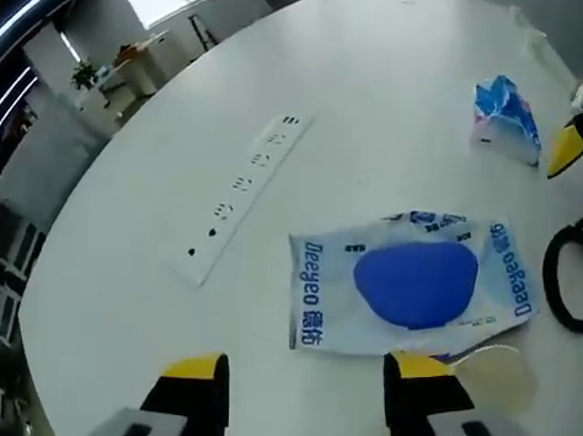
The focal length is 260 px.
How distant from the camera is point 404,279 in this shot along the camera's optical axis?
0.635 ft

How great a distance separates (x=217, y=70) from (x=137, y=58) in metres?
2.789

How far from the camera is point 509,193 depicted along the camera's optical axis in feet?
0.704

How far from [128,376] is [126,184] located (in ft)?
1.135

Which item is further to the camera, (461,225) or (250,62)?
(250,62)

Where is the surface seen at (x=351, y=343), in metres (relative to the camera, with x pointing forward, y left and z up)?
(0.178, -0.044, -0.095)

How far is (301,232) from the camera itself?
0.263 m

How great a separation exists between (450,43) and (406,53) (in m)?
0.156

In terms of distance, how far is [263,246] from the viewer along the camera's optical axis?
267 millimetres

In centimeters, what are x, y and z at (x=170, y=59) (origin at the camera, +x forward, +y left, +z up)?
(242.9, 146.5, 188.9)

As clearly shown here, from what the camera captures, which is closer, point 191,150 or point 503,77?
point 503,77

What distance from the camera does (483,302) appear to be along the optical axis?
0.163m

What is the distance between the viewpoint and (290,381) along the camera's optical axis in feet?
0.620

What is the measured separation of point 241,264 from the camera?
0.863 feet

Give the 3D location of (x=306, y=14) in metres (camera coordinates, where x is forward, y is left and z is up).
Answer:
(0.765, -0.037, 0.778)

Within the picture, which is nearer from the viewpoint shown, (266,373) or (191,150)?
(266,373)

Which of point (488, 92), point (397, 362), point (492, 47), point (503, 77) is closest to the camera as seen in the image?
point (397, 362)

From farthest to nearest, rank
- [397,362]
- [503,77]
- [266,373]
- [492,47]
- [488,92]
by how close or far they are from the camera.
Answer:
[492,47], [488,92], [503,77], [266,373], [397,362]

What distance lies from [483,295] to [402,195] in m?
0.130

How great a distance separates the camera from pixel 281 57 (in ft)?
1.747

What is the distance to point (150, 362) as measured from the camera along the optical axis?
0.230 meters

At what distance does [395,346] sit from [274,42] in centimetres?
75.6

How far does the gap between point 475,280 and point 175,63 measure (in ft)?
11.175
